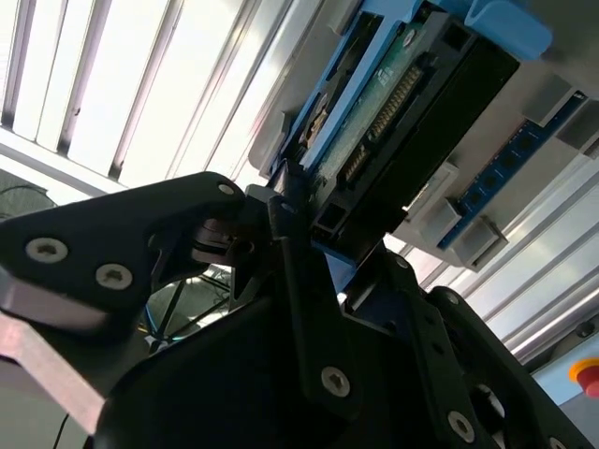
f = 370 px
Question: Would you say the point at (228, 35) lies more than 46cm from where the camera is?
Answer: no

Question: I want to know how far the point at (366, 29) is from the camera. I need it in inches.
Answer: 6.4in

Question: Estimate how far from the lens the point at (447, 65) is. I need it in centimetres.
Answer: 9.0cm

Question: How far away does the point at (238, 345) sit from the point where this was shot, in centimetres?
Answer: 7.1cm

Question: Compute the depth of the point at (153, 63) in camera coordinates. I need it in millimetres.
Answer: 246mm

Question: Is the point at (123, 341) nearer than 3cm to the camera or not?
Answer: no

